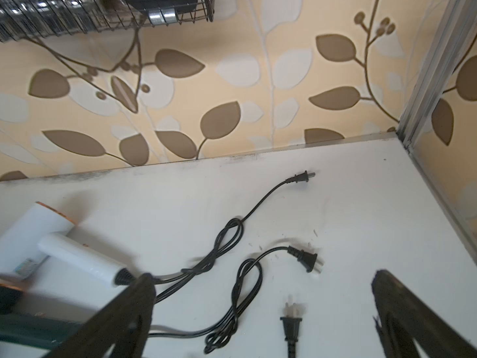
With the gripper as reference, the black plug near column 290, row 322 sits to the right.
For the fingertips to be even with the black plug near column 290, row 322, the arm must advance 11.6 centimetres.
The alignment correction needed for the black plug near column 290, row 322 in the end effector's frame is 4.1 centimetres right and 23.0 centimetres down.
